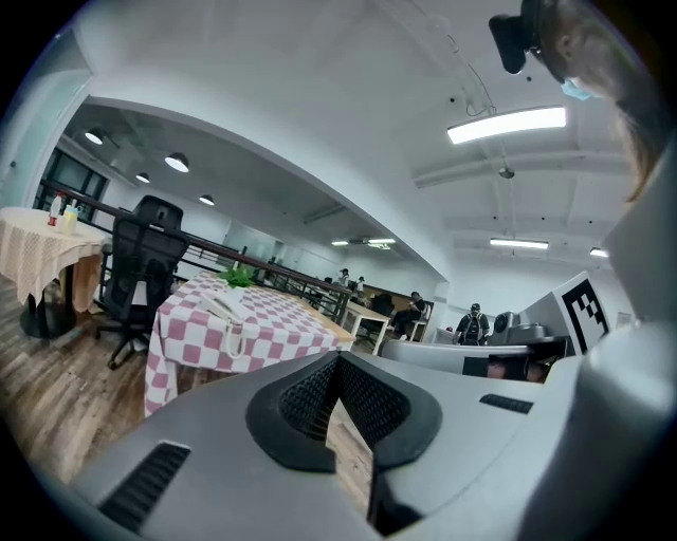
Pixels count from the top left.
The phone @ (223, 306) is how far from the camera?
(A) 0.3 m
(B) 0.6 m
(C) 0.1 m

(B)

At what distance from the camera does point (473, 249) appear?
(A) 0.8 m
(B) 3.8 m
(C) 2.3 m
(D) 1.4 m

(B)

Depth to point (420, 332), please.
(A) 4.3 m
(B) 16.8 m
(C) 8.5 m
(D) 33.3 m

(A)

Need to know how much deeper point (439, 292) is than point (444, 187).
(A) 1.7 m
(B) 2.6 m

(A)

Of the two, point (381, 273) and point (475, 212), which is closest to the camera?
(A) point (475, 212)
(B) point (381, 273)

(A)

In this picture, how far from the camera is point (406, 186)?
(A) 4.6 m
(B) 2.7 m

(B)

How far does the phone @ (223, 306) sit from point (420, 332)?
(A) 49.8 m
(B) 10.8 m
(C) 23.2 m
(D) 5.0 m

(D)

